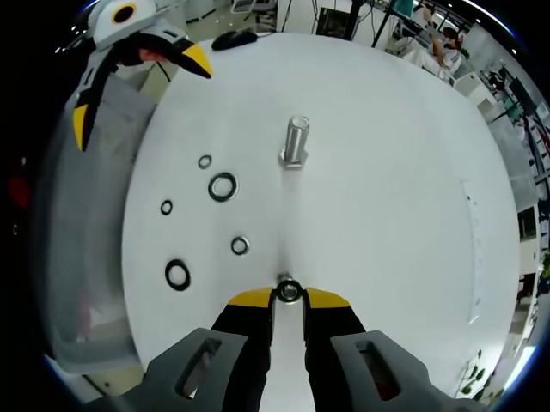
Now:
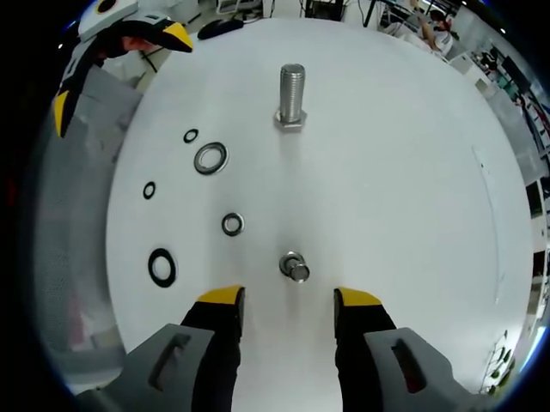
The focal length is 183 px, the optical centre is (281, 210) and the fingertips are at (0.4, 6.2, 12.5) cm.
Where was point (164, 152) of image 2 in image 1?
[179, 173]
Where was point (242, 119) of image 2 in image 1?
[251, 151]
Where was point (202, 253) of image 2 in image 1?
[214, 266]
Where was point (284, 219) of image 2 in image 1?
[281, 245]
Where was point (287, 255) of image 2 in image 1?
[283, 278]
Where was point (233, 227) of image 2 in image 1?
[240, 249]
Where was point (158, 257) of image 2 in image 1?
[174, 266]
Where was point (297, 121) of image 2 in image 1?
[299, 161]
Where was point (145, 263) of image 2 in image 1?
[162, 270]
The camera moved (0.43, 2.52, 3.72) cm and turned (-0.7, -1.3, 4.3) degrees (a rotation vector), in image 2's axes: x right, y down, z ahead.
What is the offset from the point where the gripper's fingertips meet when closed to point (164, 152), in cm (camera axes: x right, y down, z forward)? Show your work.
Same point in image 1: (179, 173)
Lens distortion: too large to triangulate
Depth ≈ 16.4 cm
Right of the camera ≈ -12.9 cm
Down from the camera ≈ -6.4 cm
From the fingertips = (right, down, depth) - fingertips = (-12.9, -6.4, 16.4) - (0.4, 6.2, 12.5) = (-13.3, -12.6, 3.9) cm
If I closed now, would that point be between the fingertips? no
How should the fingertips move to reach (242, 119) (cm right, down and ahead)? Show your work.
Same point in image 1: (251, 151)
Lens distortion: too large to triangulate
Depth ≈ 17.2 cm
Right of the camera ≈ -4.1 cm
Down from the camera ≈ -9.5 cm
From the fingertips = (right, down, depth) - fingertips = (-4.1, -9.5, 17.2) - (0.4, 6.2, 12.5) = (-4.5, -15.7, 4.7) cm
If I closed now, would that point be between the fingertips? no
